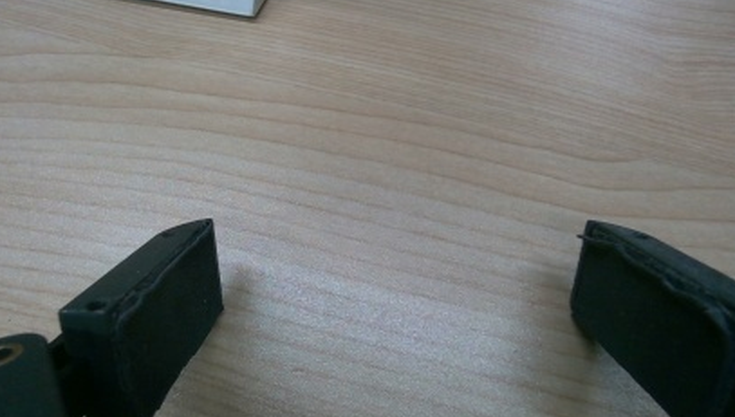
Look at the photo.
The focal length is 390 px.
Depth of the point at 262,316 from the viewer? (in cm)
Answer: 10 centimetres
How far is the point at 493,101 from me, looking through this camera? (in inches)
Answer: 5 inches
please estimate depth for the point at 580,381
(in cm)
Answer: 9 centimetres
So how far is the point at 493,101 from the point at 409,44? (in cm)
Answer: 4 centimetres
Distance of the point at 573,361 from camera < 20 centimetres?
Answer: yes
